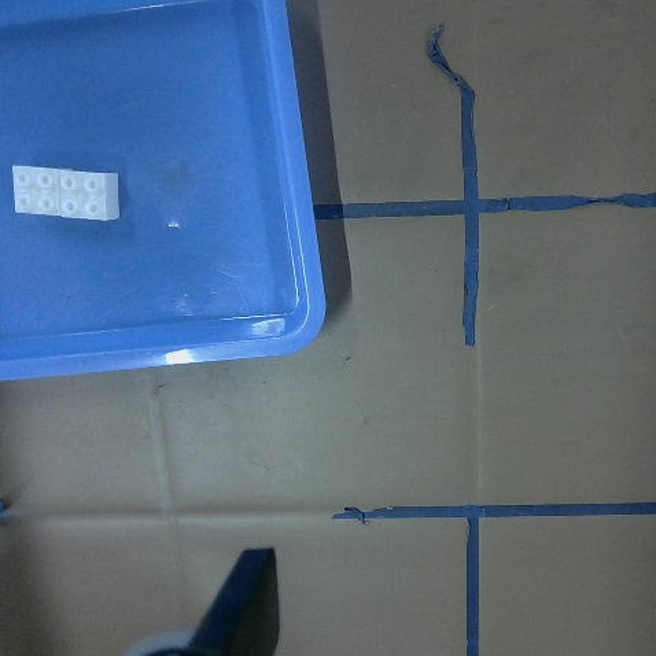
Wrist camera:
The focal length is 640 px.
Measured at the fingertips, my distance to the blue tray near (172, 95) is 39.1 cm.
